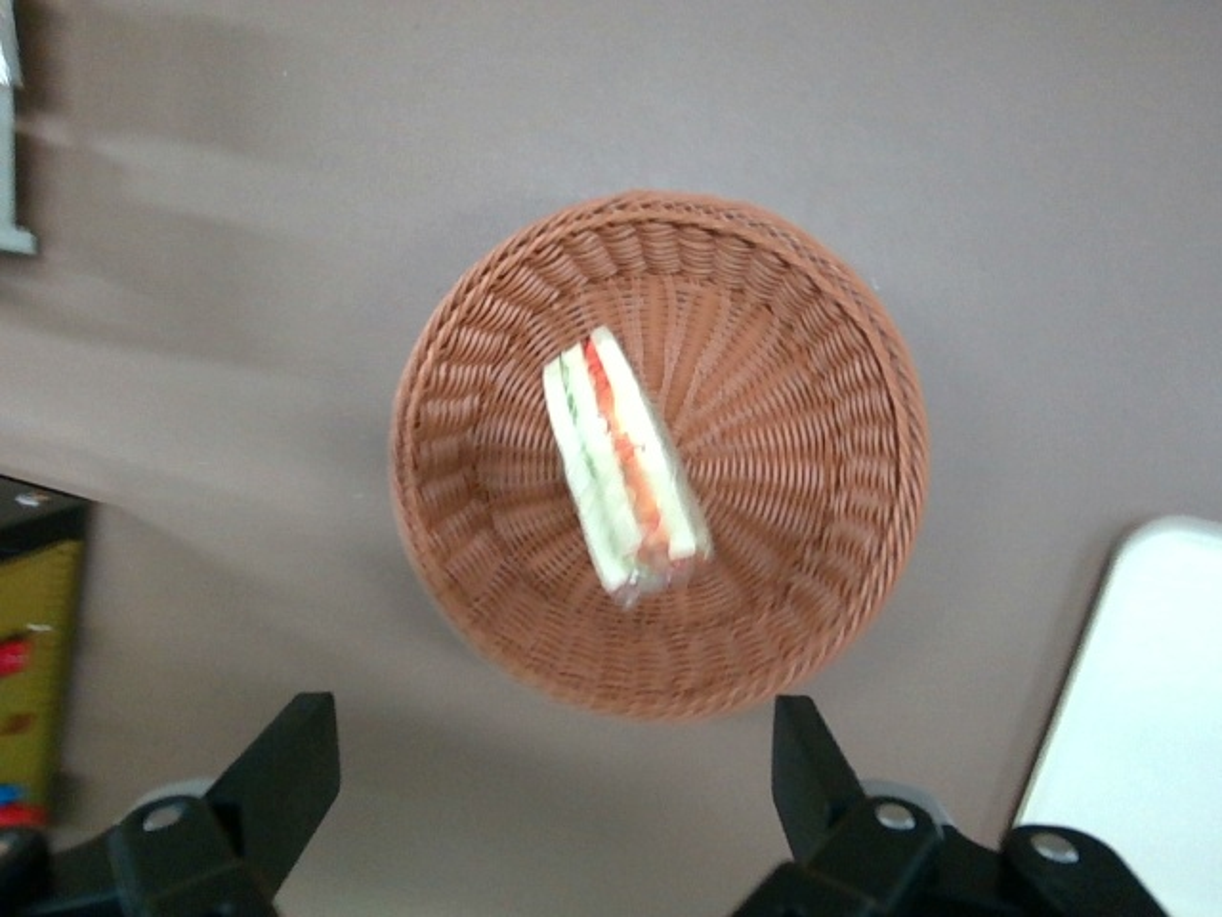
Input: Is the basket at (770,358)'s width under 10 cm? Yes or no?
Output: No
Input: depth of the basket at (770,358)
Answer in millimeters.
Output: Maybe 428 mm.
